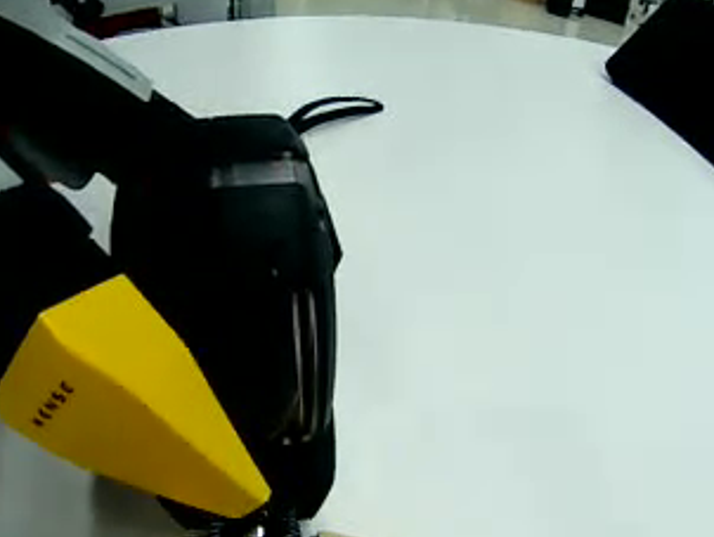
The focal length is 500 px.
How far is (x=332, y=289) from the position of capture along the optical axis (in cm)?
9.6

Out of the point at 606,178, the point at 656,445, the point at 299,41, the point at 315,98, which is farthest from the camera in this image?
the point at 299,41

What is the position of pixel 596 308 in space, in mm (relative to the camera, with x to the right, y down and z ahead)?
(105, 15, 199)

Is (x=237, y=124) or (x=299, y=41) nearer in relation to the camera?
(x=237, y=124)

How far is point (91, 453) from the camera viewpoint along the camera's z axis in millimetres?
67

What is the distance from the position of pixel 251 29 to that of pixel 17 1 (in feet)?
1.084

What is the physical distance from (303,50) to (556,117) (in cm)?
19.8

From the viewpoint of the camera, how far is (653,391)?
171 millimetres

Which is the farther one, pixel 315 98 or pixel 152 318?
pixel 315 98

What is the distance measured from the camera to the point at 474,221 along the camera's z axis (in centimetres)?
23.0

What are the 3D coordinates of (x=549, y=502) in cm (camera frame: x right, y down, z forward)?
(6.3, 7.0, 13.6)

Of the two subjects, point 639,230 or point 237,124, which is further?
point 639,230

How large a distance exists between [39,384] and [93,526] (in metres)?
0.081

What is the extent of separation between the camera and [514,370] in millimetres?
171

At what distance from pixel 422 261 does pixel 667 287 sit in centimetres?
13.1

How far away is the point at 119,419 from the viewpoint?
2.58 inches

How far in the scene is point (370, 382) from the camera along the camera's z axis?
16.1 cm

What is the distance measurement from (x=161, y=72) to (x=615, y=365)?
1.114ft

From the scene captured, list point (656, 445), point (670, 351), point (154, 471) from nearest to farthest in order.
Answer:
point (154, 471) < point (656, 445) < point (670, 351)

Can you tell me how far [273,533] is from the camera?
10.8cm

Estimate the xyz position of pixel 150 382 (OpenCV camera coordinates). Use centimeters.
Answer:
(-3.0, 1.7, 6.8)

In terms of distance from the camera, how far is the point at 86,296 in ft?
0.216

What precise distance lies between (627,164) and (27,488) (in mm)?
364
